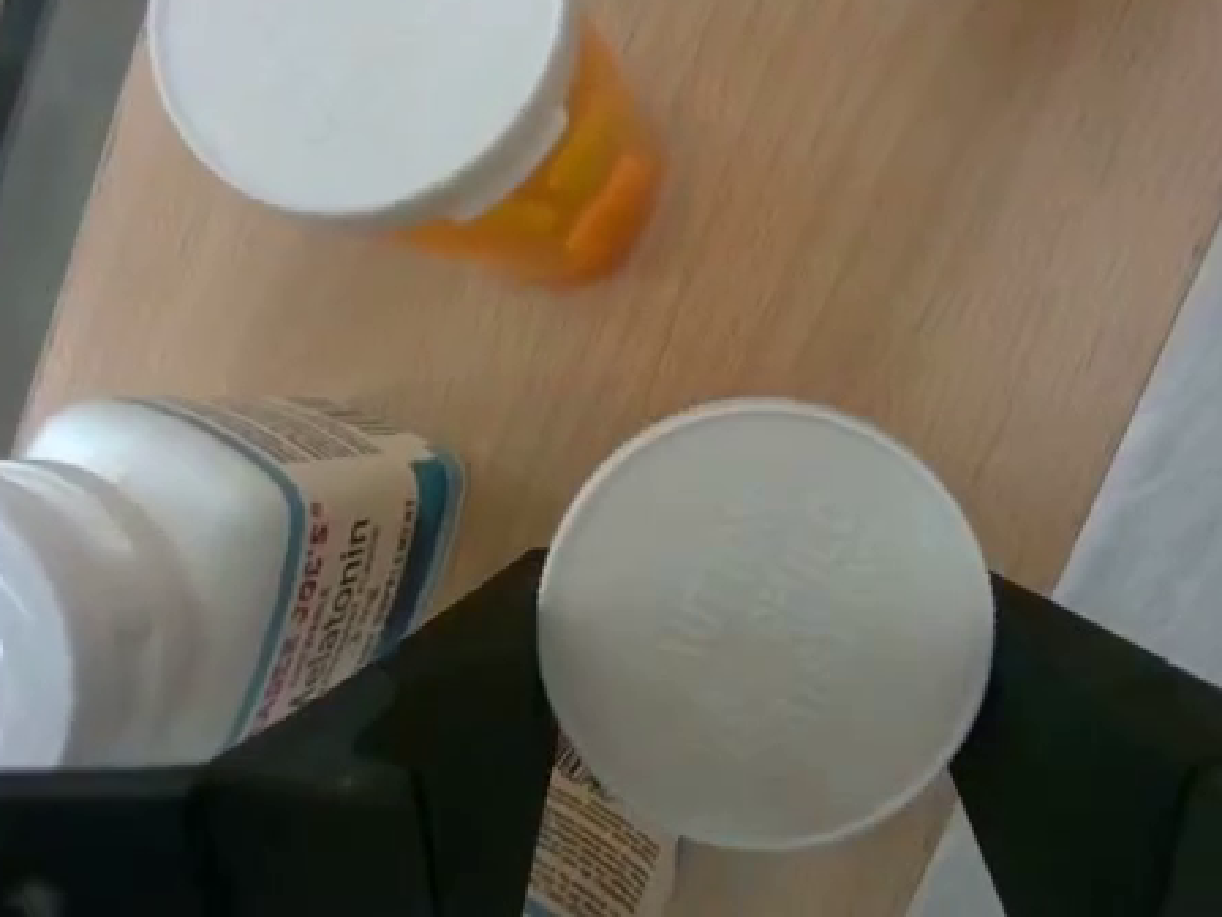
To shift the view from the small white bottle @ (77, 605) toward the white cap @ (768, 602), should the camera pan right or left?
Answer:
right
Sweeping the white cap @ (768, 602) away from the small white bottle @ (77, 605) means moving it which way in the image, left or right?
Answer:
right
